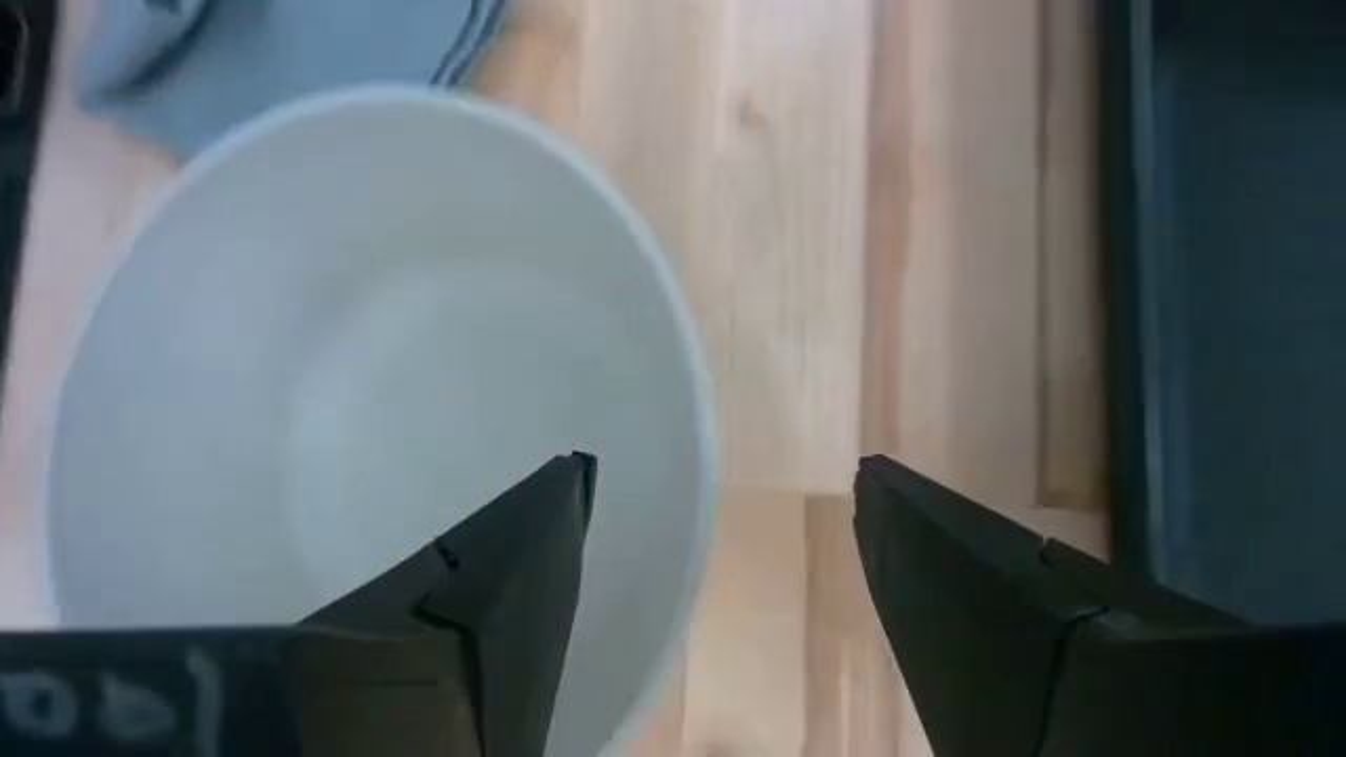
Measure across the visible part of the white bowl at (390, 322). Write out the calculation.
Actual span: about 17.1 cm
Edge pixels: (91, 315), (715, 481)
Span in pixels = sqrt((715 - 91)^2 + (481 - 315)^2) = 646 px
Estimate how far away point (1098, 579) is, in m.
0.068
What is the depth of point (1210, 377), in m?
0.160
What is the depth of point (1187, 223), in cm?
16.4
